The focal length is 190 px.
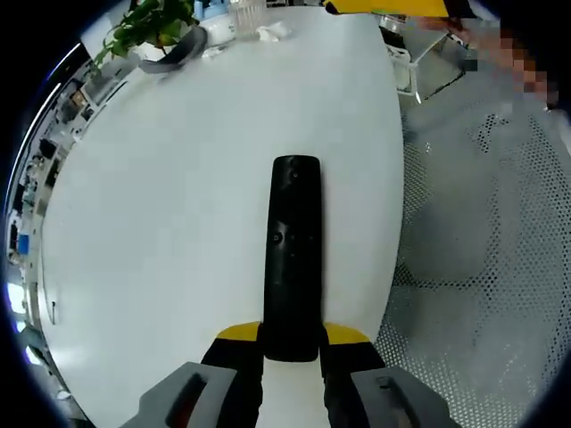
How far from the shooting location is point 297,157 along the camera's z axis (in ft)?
0.428

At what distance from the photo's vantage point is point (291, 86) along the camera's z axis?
0.188m

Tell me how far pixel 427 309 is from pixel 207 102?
1.108 feet

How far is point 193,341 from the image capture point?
0.121m

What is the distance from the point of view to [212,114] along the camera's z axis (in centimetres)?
18.2

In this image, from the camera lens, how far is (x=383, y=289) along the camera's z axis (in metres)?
0.127

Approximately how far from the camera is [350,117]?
17.0 centimetres

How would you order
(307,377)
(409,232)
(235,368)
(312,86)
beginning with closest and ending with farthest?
(235,368) → (307,377) → (409,232) → (312,86)

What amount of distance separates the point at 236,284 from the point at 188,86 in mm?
324

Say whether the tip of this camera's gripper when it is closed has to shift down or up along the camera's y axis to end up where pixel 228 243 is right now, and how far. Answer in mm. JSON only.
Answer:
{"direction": "up", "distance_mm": 39}

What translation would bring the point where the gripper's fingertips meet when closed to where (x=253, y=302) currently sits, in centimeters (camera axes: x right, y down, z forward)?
(-2.8, 0.4, 0.5)

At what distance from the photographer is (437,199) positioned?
13.2 cm

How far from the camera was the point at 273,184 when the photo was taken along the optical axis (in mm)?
134

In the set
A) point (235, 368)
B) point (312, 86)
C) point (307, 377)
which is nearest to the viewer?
point (235, 368)

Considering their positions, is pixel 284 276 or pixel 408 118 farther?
pixel 408 118

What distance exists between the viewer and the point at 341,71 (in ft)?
0.652

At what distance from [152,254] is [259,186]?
12.3cm

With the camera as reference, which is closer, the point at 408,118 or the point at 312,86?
the point at 408,118

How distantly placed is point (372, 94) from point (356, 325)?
0.840 feet

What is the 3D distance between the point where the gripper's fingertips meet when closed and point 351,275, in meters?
0.047

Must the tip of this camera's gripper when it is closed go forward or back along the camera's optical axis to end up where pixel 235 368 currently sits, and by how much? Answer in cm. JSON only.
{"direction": "back", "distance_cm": 6.5}

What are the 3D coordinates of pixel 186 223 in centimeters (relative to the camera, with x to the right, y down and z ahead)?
(-9.7, -0.5, 14.8)

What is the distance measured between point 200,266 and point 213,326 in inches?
1.99

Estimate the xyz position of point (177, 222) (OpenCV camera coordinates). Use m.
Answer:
(-0.107, -0.006, 0.148)

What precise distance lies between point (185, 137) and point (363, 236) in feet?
0.715

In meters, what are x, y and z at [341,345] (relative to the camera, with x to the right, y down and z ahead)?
(0.022, 0.056, 0.077)

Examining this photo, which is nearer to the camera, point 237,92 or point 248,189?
point 248,189
